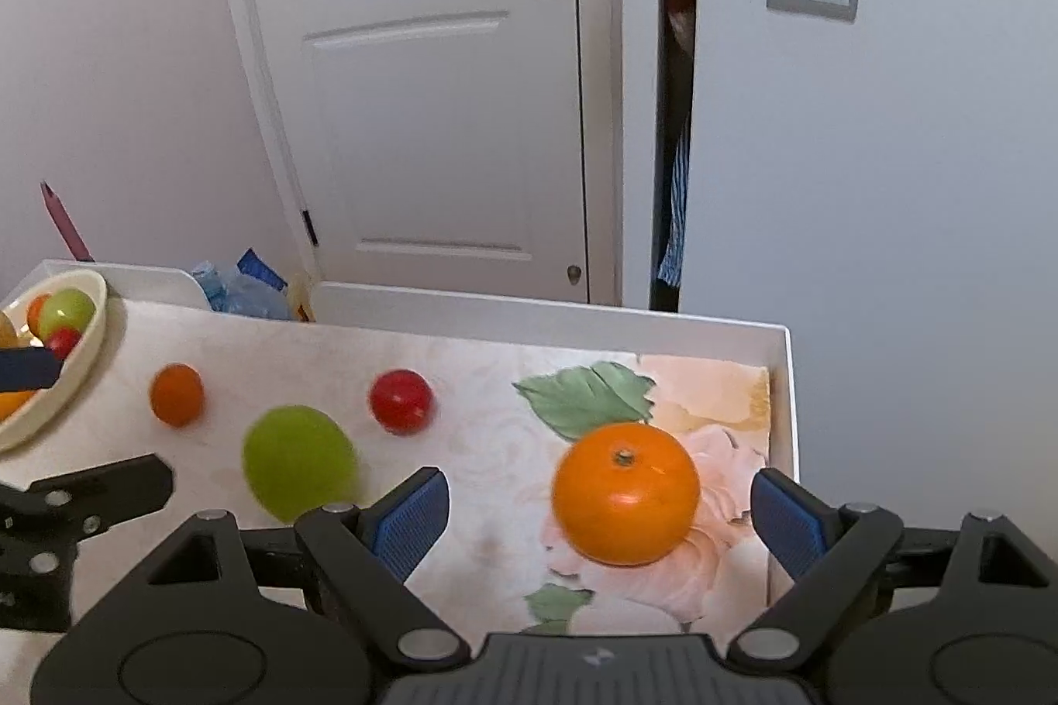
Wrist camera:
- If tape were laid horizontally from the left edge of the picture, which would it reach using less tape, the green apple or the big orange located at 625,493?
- the green apple
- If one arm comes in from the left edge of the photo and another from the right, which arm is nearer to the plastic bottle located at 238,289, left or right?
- left
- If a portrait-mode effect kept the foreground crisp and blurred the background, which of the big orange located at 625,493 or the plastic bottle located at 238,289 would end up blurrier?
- the plastic bottle
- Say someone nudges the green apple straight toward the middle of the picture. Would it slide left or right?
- right
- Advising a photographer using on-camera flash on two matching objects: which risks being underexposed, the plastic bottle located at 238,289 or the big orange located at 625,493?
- the plastic bottle
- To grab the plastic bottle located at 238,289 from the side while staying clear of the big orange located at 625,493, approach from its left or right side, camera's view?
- left
